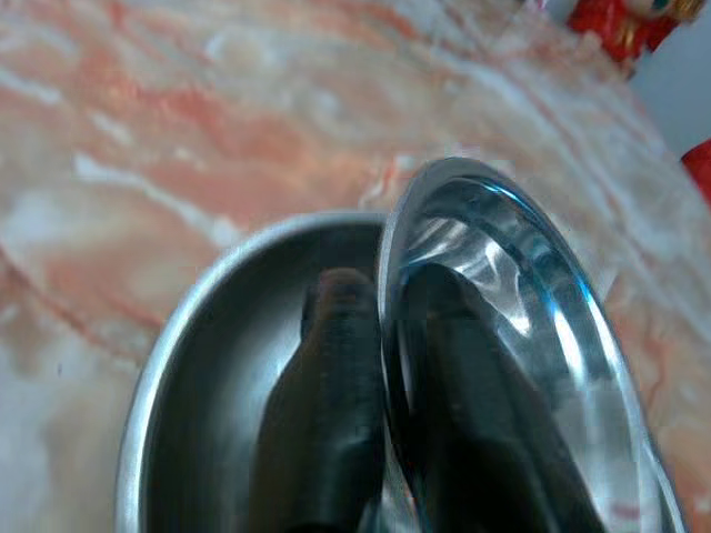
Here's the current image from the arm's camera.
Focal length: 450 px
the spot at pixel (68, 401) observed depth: 13.1 centimeters
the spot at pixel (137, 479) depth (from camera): 10.1 centimeters
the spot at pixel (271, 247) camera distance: 15.8 centimeters
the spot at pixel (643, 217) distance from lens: 40.3 centimeters
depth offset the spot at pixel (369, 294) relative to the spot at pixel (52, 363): -5.2 centimeters
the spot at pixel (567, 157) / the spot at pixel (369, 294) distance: 38.7 centimeters
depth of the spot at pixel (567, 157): 40.6 centimeters
